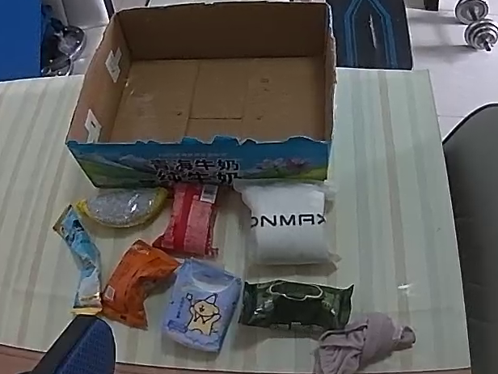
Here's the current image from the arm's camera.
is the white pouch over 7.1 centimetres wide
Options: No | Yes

Yes

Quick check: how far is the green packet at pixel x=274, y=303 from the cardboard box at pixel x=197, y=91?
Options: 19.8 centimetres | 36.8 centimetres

36.8 centimetres

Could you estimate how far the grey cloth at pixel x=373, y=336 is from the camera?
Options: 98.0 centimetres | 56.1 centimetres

56.1 centimetres

